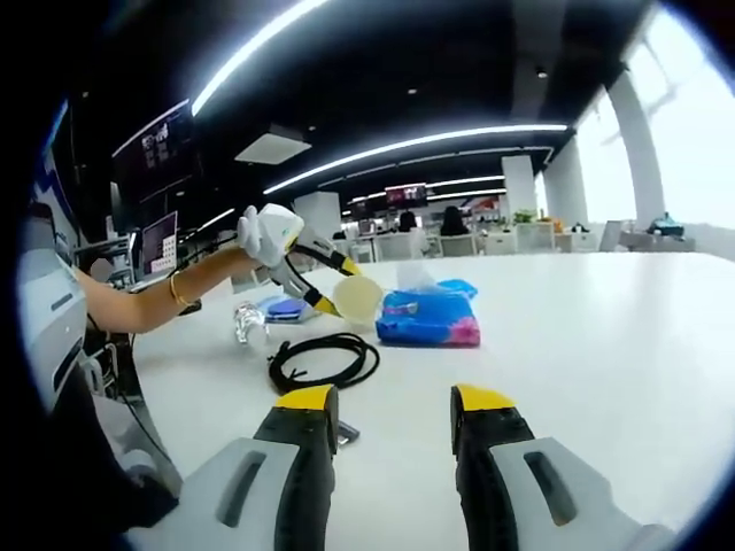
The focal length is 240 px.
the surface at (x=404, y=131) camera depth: 3.517 m
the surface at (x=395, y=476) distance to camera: 0.116 m
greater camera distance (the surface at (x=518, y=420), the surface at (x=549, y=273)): the surface at (x=549, y=273)
